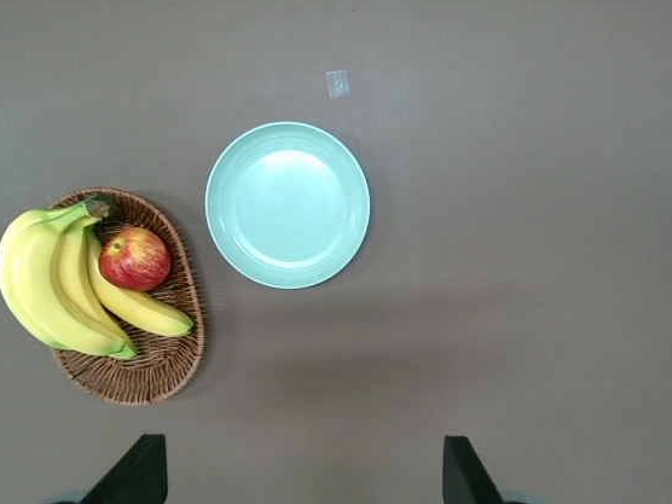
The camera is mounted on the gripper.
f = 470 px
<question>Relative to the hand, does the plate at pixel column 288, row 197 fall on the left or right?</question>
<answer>Left, as far as I can tell.</answer>
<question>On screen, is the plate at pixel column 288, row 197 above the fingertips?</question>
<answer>Yes.</answer>
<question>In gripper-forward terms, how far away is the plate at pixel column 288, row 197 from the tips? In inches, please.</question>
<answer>About 16.7 inches along the axis.</answer>
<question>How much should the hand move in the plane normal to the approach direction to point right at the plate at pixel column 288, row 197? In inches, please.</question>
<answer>It's 1.9 inches to the left and 4.4 inches up in the gripper's frame.</answer>
